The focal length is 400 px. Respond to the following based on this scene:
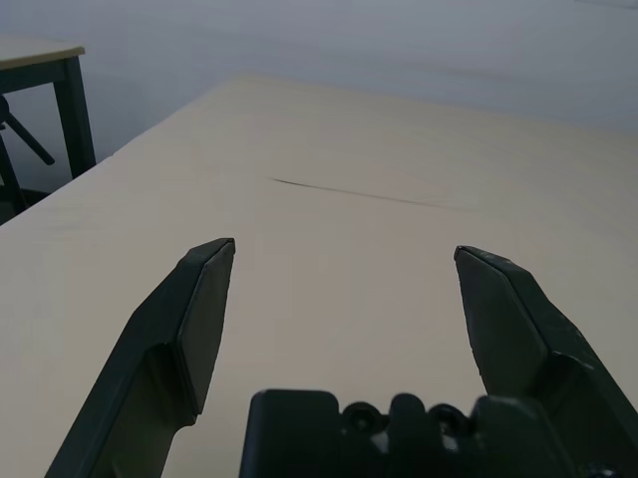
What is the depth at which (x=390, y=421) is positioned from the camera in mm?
63

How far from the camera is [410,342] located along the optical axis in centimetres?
24.6

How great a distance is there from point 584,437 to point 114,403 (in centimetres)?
8.3

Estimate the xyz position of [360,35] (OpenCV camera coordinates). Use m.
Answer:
(0.103, -0.521, 0.984)

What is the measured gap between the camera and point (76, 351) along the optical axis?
0.211m

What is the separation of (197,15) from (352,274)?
1100 mm

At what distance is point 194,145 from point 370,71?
68.5 cm

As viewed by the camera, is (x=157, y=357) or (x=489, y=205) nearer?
(x=157, y=357)

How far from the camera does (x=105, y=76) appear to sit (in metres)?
1.305

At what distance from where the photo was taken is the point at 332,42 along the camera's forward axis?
101.4 cm

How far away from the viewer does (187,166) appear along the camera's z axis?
441 mm

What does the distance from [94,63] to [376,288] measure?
55.79 inches

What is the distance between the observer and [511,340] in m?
0.089

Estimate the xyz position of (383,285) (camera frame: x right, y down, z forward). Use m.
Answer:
(0.047, 0.032, 0.292)

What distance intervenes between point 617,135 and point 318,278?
2.594 ft

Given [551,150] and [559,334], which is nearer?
[559,334]

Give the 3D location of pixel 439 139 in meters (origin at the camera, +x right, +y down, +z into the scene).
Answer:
(0.190, -0.163, 0.622)

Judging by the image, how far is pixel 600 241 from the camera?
38.6 cm

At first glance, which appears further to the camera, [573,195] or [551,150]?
[551,150]

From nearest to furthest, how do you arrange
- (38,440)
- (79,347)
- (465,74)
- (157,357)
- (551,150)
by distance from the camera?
(157,357), (38,440), (79,347), (551,150), (465,74)

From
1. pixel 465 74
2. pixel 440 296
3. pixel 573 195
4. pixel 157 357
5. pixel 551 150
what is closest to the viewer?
pixel 157 357

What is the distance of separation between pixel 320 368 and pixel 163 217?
0.667 feet

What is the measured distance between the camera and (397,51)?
980 mm
